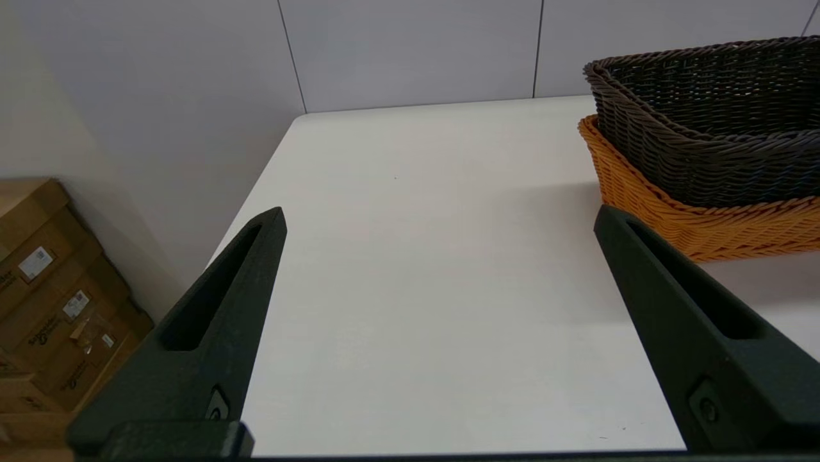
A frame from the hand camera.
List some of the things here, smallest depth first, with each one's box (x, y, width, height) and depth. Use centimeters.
orange wicker basket: [578, 115, 242, 147], 33.1 cm
dark brown wicker basket: [584, 36, 236, 171], 45.0 cm
brown cardboard box: [0, 178, 69, 83], 81.0 cm
brown cardboard box: [0, 208, 90, 112], 83.0 cm
brown cardboard box: [0, 255, 129, 117], 84.3 cm
brown cardboard box: [0, 317, 129, 96], 95.0 cm
brown cardboard box: [0, 335, 140, 112], 99.0 cm

